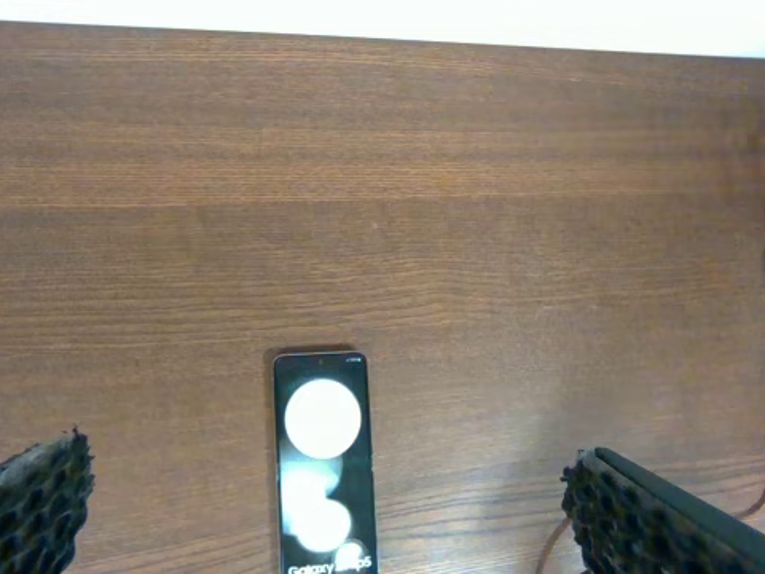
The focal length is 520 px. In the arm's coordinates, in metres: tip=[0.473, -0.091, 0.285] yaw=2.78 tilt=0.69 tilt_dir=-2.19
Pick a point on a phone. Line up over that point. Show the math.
Phone: at (324, 413)
Where the gripper would land: (255, 415)
Error right in the image ≈ 0.050 m
Error up in the image ≈ 0.002 m
Image right, in the arm's axes = (cos(yaw), sin(yaw)) = (cos(2.78), sin(2.78)) = (-0.935, 0.354)
Image up, in the arm's axes = (-sin(yaw), cos(yaw)) = (-0.354, -0.935)
Move = error right × image right + error up × image up = 0.050 × (-0.935, 0.354) + 0.002 × (-0.354, -0.935) = (-0.047, 0.016) m
Goal = tip + move = (0.473, -0.091) + (-0.047, 0.016) = (0.426, -0.075) m
Distance to move = √((-0.047)² + 0.016²) = 0.050 m
Already lined up (within 0.02 m)? 0.050 ≥ 0.02, so no
